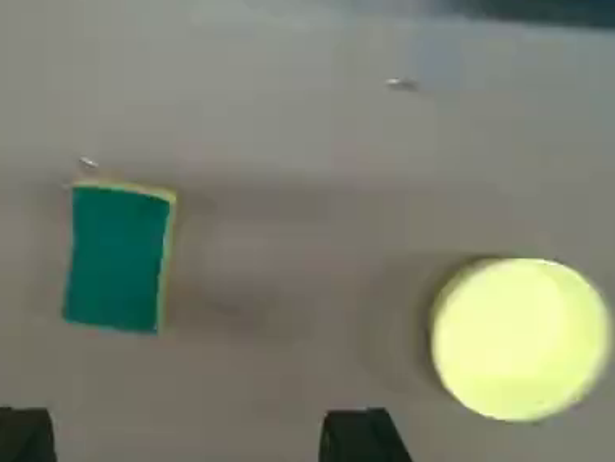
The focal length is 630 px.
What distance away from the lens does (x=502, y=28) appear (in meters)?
0.441

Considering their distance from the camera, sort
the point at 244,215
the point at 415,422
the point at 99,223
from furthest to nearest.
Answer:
the point at 415,422 → the point at 244,215 → the point at 99,223

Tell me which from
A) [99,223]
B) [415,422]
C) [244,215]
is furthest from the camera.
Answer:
[415,422]

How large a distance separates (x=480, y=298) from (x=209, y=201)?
0.205 metres

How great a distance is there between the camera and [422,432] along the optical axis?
0.507 meters

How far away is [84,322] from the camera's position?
16.76 inches

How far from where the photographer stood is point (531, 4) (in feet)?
1.441

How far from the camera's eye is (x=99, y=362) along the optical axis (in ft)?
1.521

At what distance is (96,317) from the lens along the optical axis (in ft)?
1.396

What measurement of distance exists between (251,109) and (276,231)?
0.090 meters

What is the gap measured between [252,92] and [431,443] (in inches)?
12.11

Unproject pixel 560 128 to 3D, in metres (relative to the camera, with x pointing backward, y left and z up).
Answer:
(-0.462, -0.177, 0.072)

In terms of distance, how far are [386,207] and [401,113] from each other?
0.220ft

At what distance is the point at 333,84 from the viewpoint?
436 millimetres

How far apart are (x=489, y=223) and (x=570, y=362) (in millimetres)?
114

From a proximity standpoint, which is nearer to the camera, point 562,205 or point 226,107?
point 226,107

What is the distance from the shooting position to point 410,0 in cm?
42.9

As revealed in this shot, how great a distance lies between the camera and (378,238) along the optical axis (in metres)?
0.466

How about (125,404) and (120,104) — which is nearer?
(120,104)

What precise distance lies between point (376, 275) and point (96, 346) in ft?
0.716

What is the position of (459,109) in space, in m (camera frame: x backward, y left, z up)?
(-0.450, -0.105, 0.085)

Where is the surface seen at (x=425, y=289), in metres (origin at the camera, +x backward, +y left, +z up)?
(-0.480, -0.086, -0.044)

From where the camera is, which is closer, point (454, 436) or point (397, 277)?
point (397, 277)
